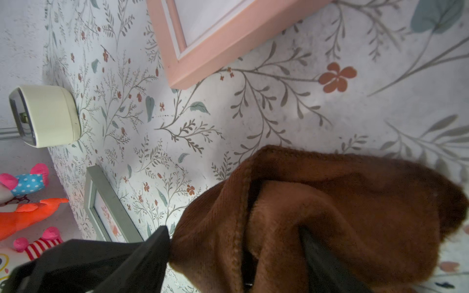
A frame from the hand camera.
### What is the full left/right, up/down, forward/back move of the jaws toward the rust-brown cloth at (381, 209)?
[A] right by 8.8 cm, then up by 1.2 cm, then forward by 0.8 cm [B] left by 8.8 cm, then up by 1.2 cm, then forward by 0.8 cm
[A]

